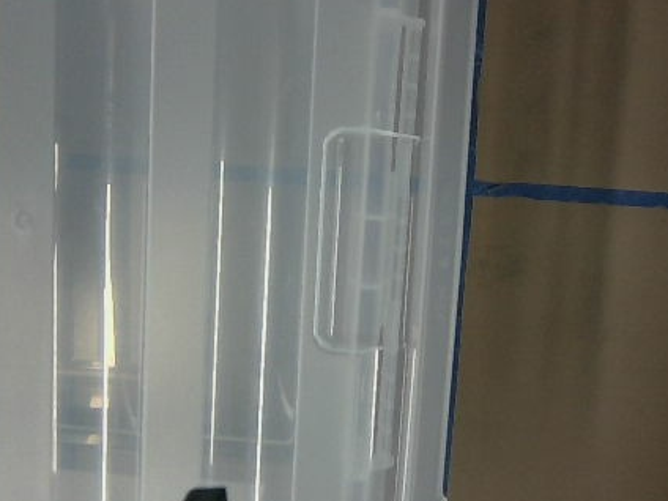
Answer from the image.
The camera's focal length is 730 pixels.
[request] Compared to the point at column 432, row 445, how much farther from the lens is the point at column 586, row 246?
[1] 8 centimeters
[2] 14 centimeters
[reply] 2
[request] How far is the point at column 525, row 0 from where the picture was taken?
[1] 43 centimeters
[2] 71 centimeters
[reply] 1
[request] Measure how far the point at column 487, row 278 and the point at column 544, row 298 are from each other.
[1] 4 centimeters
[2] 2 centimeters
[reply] 1
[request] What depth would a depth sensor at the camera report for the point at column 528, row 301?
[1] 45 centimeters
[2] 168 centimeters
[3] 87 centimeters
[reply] 1
